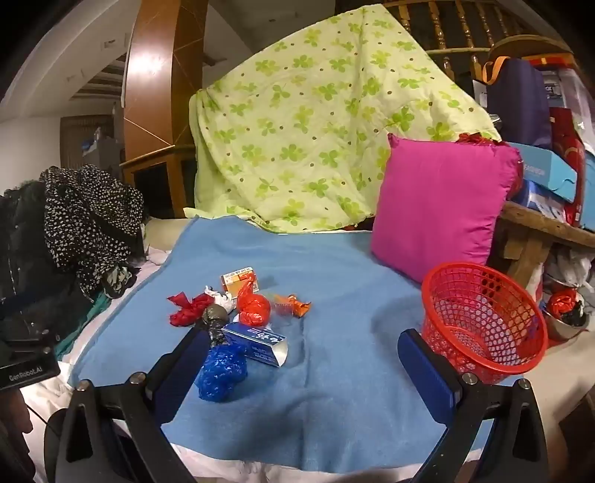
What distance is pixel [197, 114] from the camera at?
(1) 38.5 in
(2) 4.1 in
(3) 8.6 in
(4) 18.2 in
(1)
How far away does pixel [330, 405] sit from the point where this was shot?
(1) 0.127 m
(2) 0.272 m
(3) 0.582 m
(2)
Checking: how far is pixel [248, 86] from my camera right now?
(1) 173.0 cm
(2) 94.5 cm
(2)
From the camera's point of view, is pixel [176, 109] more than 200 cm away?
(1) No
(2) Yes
(1)
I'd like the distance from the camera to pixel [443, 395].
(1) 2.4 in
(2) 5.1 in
(1)
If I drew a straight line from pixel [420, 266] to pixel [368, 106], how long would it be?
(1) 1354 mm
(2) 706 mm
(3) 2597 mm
(2)
